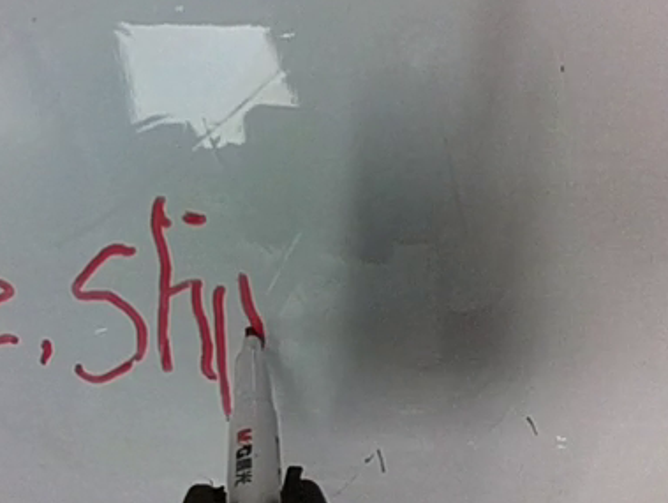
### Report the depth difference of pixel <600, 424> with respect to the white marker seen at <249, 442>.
With the white marker seen at <249, 442> set to zero depth, pixel <600, 424> sits at 2.2 inches.

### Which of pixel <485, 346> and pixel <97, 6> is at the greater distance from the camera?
Looking at pixel <485, 346> and pixel <97, 6>, the one further back is pixel <485, 346>.

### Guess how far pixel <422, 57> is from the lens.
Along the camera's viewing axis, pixel <422, 57> is 4.9 inches out.

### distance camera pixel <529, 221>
From the lens, pixel <529, 221> is about 5.5 inches away.

